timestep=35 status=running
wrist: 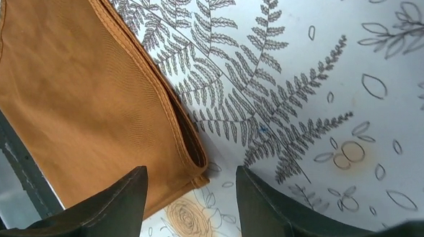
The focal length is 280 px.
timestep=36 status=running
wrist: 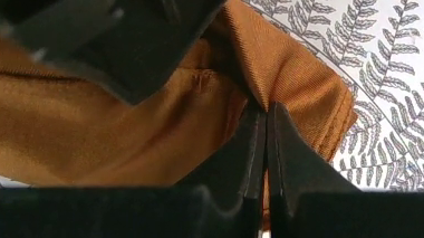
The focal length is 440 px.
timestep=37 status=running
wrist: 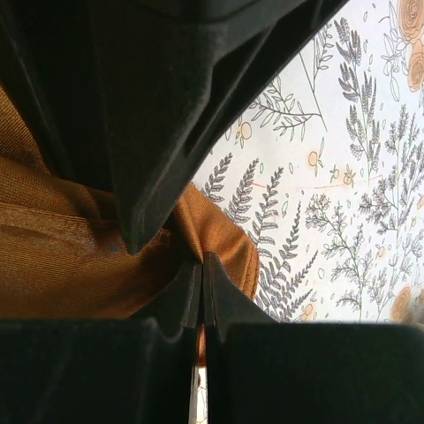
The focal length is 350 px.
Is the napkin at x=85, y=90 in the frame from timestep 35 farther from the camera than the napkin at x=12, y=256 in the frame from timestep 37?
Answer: Yes
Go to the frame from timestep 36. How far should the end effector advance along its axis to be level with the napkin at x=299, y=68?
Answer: Approximately 1.7 cm
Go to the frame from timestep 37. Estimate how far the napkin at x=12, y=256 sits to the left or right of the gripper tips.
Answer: Left 6.1 cm
